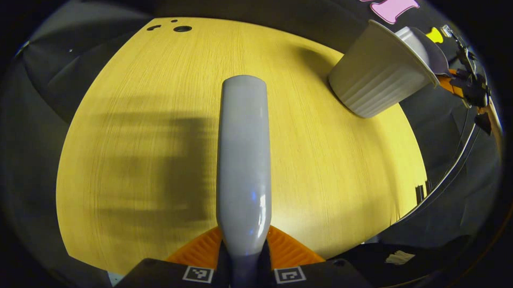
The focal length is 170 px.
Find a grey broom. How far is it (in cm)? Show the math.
Location: (244, 166)
Opposite edges: (216, 206), (271, 206)
Size in pixels = 271 - 216 = 55 px
True size ~ 3.3 cm
Depth = focal length * true size / size in pixels = 170 * 3.3 / 55 = 10.2 cm
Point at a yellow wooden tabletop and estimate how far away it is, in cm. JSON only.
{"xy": [331, 182], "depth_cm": 23.2}
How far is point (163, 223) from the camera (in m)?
0.154
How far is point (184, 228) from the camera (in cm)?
15.8
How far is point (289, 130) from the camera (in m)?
0.245
